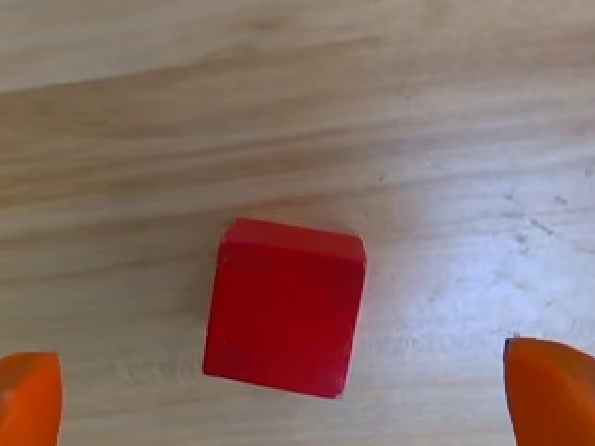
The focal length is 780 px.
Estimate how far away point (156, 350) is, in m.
0.26
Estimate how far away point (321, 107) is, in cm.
23.4
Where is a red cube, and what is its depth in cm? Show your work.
Location: (287, 289)
Edge pixels: (212, 296), (355, 318)
Size in the image = sqrt((355 - 212)^2 + (318 - 296)^2) = 145 px
True size ≈ 3.9 cm
Distance = focal length * true size / size in the image = 780 * 3.9 / 145 = 21.0 cm
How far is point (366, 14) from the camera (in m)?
0.23
